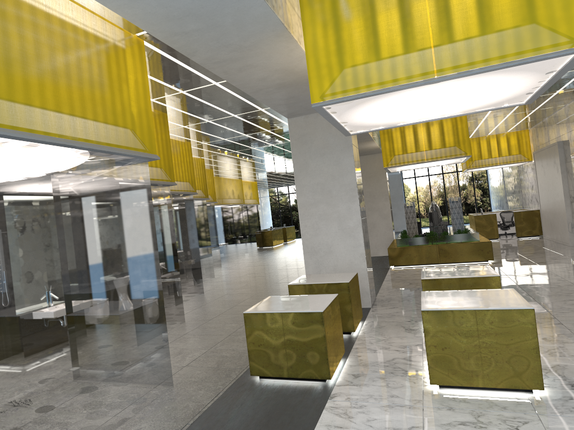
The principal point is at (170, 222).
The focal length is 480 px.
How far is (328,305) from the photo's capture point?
7766 millimetres

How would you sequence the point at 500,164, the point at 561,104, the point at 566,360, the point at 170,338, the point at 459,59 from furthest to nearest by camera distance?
the point at 500,164, the point at 561,104, the point at 170,338, the point at 566,360, the point at 459,59

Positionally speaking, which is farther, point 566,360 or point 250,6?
point 566,360

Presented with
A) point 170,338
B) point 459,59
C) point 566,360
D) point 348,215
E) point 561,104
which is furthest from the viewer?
point 561,104

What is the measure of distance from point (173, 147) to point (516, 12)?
40.3 ft

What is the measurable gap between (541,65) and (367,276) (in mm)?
7616

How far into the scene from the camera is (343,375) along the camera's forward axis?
7.71m

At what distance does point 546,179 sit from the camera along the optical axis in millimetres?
23242

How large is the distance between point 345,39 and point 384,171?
20.5 meters

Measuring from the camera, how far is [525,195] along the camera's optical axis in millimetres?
29211

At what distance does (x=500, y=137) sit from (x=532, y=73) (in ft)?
81.2

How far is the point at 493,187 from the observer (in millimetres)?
41444

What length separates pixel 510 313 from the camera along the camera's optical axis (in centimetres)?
620

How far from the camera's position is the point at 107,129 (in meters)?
6.95

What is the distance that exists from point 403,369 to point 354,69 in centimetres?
476

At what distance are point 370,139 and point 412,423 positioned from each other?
15611 millimetres

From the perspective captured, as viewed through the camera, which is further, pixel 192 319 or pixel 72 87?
pixel 192 319

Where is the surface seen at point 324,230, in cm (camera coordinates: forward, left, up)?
(1310, -422, -24)

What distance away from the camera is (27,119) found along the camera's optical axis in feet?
18.1

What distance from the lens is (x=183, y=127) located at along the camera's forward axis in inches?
615

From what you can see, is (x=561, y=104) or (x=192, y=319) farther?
(x=561, y=104)

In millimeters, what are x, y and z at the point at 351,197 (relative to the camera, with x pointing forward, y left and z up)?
(12750, -4826, 650)

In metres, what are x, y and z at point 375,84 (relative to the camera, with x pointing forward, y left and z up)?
(6.28, -2.69, 1.82)
